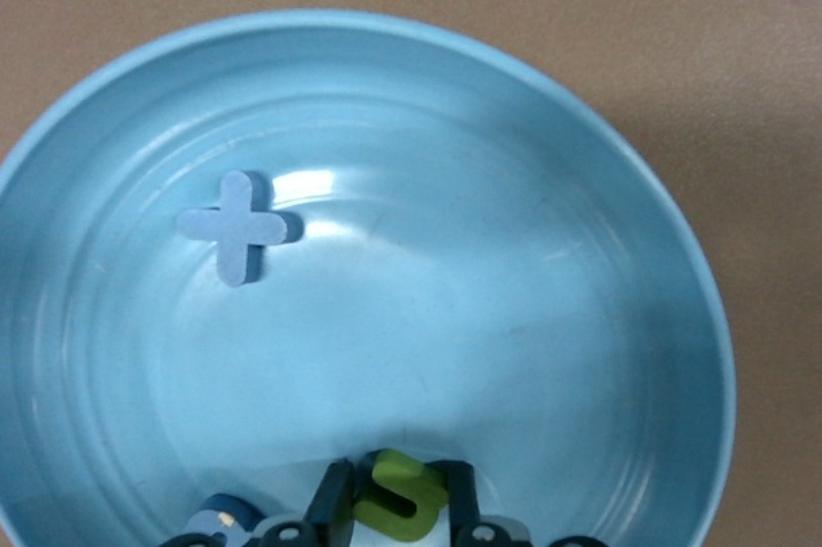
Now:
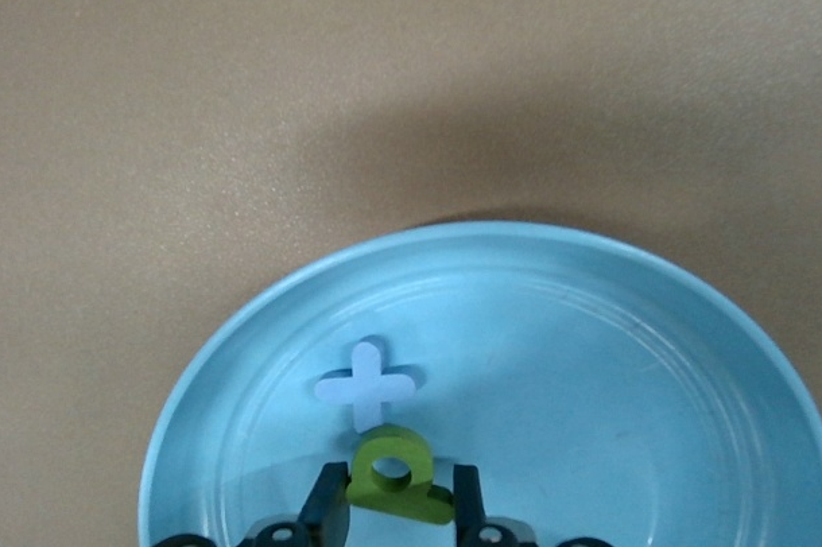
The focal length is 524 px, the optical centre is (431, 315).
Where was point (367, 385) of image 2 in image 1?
[234, 222]
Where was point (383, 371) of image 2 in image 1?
[253, 206]
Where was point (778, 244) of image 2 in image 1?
[722, 135]
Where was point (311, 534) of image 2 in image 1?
on the gripper
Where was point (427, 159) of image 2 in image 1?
out of view
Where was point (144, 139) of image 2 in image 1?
out of view
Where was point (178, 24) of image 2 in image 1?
out of view
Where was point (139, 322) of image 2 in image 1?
out of view
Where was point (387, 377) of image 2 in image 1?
[258, 215]
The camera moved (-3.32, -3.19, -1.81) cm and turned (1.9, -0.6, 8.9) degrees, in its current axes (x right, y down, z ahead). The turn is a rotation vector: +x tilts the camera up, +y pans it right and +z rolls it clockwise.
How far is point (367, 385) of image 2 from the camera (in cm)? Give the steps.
Match in image 1: (234, 222)
Lens distortion: small
Corrected for the turn = (234, 222) rotated by (-1.9, 0.6, -8.9) degrees = (230, 271)
Disparity in x = 230 - 367 = -137 px
Pixels from centre = 230 - 431 = -201 px
Depth = (focal length · move right - pixels from centre · move ahead) / disparity = (524 · (-3.32) - (-201) · (-1.81)) / (-137) = (-1739.68 - 363.81) / (-137) = -2103.49 / (-137) = 15.4 cm
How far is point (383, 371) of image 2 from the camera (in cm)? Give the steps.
Match in image 1: (253, 206)
Lens distortion: small
Corrected for the turn = (253, 206) rotated by (-1.9, 0.6, -8.9) degrees = (247, 252)
Disparity in x = 247 - 383 = -136 px
Pixels from centre = 247 - 431 = -184 px
Depth = (focal length · move right - pixels from centre · move ahead) / disparity = (524 · (-3.32) - (-184) · (-1.81)) / (-136) = (-1739.68 - 333.04) / (-136) = -2072.72 / (-136) = 15.2 cm
